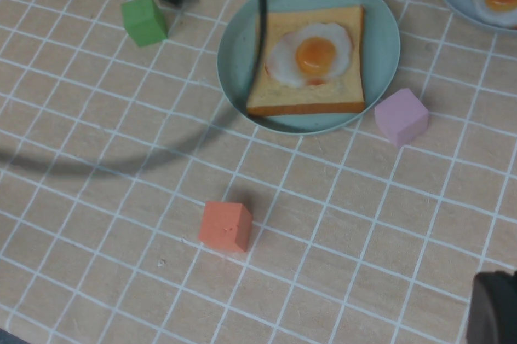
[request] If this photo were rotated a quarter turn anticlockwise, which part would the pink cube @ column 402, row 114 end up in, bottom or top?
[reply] Top
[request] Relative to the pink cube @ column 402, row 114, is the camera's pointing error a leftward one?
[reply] Yes
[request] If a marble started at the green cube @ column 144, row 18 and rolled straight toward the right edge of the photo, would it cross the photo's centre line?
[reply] Yes
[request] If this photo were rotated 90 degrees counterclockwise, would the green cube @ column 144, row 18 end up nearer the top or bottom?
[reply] Bottom
